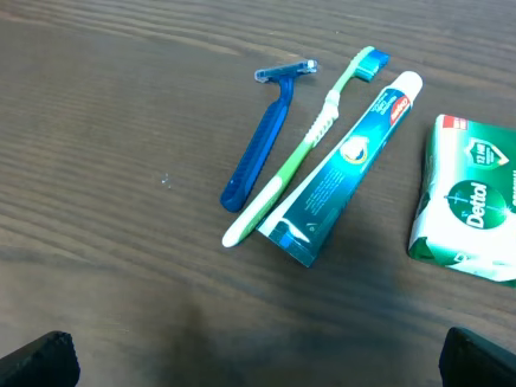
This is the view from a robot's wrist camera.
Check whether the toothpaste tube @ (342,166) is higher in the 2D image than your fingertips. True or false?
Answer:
true
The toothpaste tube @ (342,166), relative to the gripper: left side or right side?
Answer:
right
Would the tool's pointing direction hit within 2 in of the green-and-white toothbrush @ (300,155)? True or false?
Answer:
true
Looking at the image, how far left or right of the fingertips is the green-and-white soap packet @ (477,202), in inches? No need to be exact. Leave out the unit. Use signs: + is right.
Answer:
+4
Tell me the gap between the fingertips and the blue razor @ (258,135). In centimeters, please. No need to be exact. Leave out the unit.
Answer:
17
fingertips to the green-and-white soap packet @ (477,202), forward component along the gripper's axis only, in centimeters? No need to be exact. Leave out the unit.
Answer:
10
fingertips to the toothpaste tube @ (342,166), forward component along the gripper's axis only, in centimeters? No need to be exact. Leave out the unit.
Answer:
13
